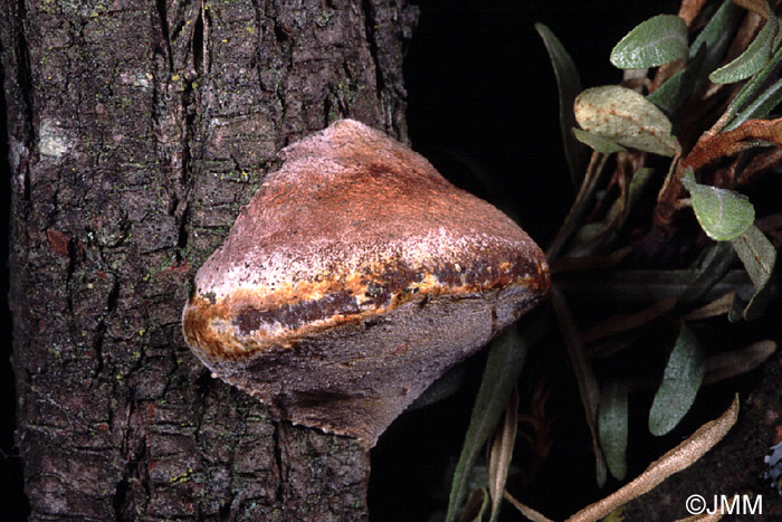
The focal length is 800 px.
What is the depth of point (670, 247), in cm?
16.5
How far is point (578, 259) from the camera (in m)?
0.17
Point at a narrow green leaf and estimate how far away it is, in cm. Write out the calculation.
Position in the image: (565, 97)
Endpoints: (546, 26), (577, 181)
Span in pixels = √((577 − 546)² + (181 − 26)²) = 158 px
Real span ≈ 3.3 cm
Distance from the camera = focal length × real span / span in pixels = 800 × 3.3 / 158 = 16.7 cm
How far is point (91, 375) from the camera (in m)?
0.14
